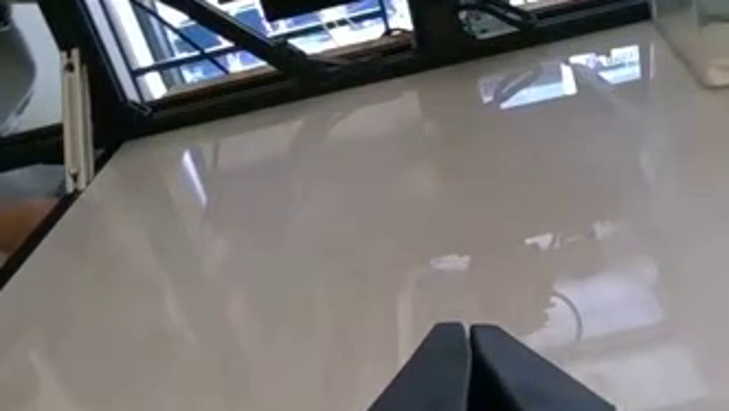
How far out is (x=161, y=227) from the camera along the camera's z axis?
556 millimetres

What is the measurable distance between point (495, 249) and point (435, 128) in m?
0.20

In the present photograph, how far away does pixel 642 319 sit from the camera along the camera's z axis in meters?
0.33

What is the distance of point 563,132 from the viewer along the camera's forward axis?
0.52 meters

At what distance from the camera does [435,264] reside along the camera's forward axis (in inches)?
16.24

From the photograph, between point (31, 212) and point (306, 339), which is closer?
point (306, 339)

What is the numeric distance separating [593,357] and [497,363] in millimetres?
248

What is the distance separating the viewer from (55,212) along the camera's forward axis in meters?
0.64

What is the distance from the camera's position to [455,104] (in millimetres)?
628

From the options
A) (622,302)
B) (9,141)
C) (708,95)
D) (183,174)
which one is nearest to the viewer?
(622,302)

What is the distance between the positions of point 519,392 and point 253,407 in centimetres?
28.8

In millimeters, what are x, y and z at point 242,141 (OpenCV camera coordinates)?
(-113, -59, 679)

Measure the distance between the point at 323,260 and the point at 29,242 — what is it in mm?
285

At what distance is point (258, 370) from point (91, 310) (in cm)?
15.9

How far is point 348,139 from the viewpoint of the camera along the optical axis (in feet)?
2.03

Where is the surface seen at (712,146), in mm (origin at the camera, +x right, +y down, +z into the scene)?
(226, -38, 449)

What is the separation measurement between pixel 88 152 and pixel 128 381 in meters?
0.37

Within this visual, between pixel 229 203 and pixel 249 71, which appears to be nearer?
pixel 229 203

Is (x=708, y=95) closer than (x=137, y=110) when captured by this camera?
Yes

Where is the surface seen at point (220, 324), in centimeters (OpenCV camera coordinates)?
(-8.3, 7.0, 41.8)

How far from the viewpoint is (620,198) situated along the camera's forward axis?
0.42m

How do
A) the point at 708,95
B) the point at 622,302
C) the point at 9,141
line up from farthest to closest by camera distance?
the point at 9,141 > the point at 708,95 > the point at 622,302

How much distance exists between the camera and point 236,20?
0.70 meters
